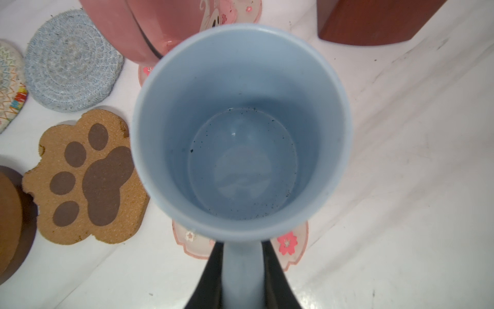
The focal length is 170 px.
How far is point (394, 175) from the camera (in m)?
0.15
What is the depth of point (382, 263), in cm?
14.5
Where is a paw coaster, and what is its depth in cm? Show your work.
Position in the image: (83, 183)
Opposite edges: (65, 124), (100, 240)
Span in the image = √((100 - 65)² + (240 - 124)²) = 121 px
True span ≈ 11.0 cm
Distance from the camera = focal length · true span / span in the image = 170 · 11.0 / 121 = 15.5 cm
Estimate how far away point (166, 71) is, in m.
0.07
